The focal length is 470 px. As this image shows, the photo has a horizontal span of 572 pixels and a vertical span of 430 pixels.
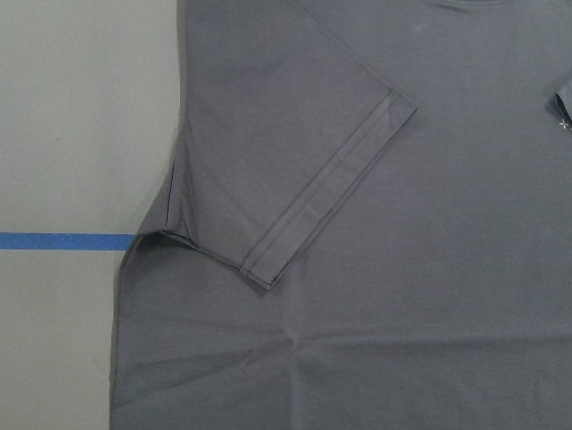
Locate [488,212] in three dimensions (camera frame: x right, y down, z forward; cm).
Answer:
(14.5, -0.2, 34.1)

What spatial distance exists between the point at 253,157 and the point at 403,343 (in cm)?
15.7

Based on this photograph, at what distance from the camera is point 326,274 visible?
0.310 m

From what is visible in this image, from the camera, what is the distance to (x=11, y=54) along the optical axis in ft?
1.000

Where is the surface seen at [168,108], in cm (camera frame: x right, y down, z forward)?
(-7.9, -7.2, 31.6)

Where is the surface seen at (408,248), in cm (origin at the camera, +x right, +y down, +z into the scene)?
(8.4, 2.3, 32.4)

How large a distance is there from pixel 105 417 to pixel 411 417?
0.186 meters

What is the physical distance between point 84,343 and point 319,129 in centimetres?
20.5

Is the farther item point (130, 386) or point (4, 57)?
point (4, 57)

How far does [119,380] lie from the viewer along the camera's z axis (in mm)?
274

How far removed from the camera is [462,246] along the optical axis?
1.086 feet

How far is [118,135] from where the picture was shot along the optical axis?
30.6cm

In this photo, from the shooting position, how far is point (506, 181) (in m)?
0.349

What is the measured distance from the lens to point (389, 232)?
32.4 centimetres

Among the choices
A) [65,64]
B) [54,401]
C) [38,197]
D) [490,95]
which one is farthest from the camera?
[490,95]

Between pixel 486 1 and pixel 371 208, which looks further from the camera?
pixel 486 1

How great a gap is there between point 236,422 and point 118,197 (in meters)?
0.156

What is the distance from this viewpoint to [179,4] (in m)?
0.334

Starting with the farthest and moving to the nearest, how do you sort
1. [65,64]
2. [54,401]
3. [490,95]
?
[490,95] → [65,64] → [54,401]

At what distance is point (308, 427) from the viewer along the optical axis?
28.7 centimetres

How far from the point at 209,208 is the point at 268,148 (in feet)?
0.192

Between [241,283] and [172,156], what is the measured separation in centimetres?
9.5

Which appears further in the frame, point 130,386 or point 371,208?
point 371,208
